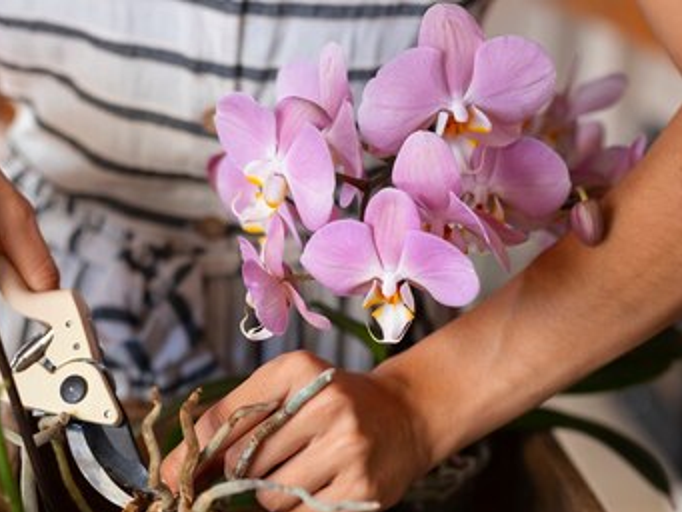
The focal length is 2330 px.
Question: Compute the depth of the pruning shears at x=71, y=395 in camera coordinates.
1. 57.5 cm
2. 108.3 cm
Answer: 2

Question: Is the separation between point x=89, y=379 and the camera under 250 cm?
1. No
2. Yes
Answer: 2

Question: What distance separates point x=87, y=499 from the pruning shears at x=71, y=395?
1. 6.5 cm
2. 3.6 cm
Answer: 1

